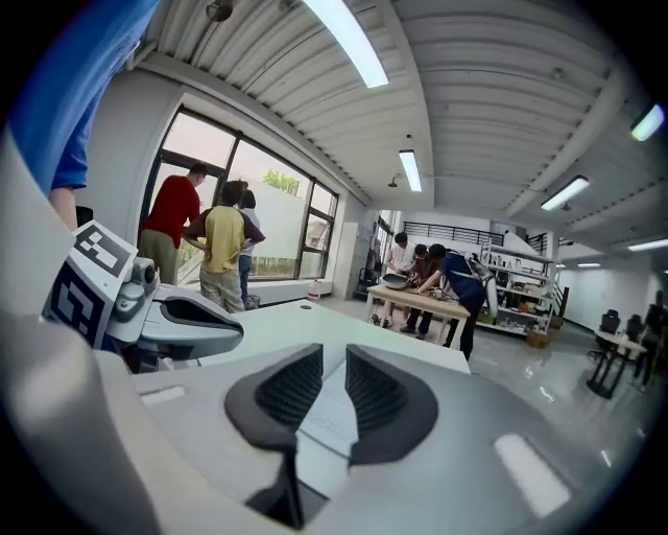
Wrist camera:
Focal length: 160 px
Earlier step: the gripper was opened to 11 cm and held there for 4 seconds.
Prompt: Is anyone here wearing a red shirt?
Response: Yes, a person standing near the windows is wearing a red shirt.

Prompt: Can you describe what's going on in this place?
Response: This is a bright, open indoor space with a ribbed ceiling, long lights and large windows on one side. A few people stand by the windows while others gather around a table in the background. A gripper with dark ridged fingers is in the foreground over a pale tabletop.

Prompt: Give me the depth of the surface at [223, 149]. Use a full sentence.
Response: The surface at [223, 149] has a depth from the camera of 5.2 feet.

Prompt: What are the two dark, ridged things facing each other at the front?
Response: The fingers of a gripper.

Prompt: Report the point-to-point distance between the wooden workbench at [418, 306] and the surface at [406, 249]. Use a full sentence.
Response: Measured point to point, the wooden workbench at [418, 306] and the surface at [406, 249] are 4.2 feet apart.

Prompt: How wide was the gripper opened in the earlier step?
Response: The gripper was opened to 11 cm.

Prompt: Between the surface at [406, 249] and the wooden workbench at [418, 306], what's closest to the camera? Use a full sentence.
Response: Comparing the surface at [406, 249] with the wooden workbench at [418, 306], the nearer to the camera is the wooden workbench at [418, 306].

